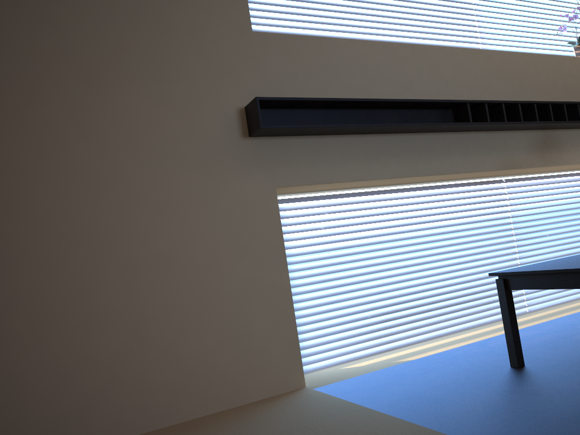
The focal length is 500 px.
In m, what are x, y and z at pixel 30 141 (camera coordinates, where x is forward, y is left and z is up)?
(2.87, 1.49, 0.51)

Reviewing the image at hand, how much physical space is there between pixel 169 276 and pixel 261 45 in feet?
5.84

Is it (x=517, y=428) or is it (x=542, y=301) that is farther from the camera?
(x=542, y=301)

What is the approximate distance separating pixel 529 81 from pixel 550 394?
11.2 ft

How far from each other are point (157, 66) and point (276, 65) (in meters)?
0.86

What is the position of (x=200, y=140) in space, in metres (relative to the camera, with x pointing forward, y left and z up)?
(3.33, 0.59, 0.60)

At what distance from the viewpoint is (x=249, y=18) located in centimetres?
360

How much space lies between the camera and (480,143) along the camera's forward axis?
449 centimetres

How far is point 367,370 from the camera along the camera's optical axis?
3.67 metres

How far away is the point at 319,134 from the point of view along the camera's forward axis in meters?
3.72

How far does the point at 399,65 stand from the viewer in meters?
4.18

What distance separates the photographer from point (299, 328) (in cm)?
390

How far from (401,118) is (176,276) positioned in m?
2.22

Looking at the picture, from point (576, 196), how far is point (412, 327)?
2724 mm

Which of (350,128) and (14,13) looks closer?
(14,13)

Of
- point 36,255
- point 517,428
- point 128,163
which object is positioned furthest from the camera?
point 128,163

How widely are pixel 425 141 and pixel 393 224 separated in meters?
0.75

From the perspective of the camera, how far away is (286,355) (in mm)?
3419

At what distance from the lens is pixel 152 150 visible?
10.4ft

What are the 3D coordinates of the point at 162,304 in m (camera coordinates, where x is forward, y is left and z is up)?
(3.09, 0.78, -0.45)

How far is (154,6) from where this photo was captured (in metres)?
3.30

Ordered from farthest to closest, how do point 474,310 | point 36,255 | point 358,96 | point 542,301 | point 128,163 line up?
point 542,301 → point 474,310 → point 358,96 → point 128,163 → point 36,255

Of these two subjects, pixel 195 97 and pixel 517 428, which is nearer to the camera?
pixel 517 428
